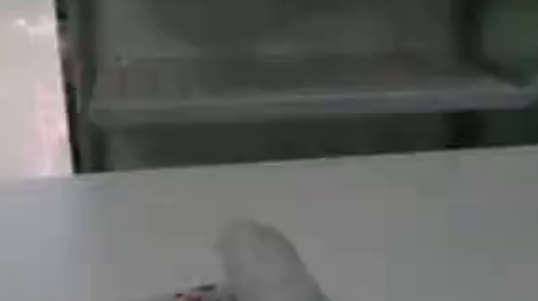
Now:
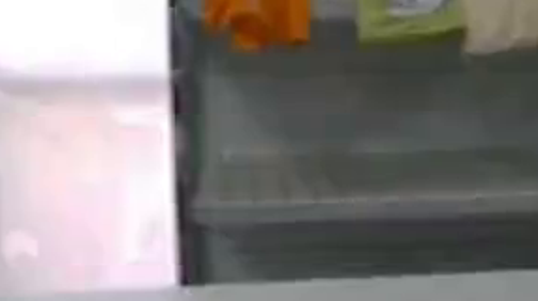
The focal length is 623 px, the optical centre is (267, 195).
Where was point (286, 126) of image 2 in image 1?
[186, 29]
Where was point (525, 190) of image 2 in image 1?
[417, 90]
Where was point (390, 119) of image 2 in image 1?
[291, 22]
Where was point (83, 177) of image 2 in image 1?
out of view
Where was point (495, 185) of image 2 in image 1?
[389, 85]
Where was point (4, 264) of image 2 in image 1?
out of view
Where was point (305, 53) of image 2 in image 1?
out of view
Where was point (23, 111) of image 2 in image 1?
out of view
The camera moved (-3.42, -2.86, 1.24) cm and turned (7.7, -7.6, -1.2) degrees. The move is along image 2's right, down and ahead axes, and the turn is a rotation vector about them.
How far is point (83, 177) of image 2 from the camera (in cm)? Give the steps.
Match in image 1: out of view, so can't triangulate
Depth ≈ 175.1 cm
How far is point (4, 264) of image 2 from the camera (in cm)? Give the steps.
Match in image 1: out of view, so can't triangulate
Depth ≈ 179.5 cm
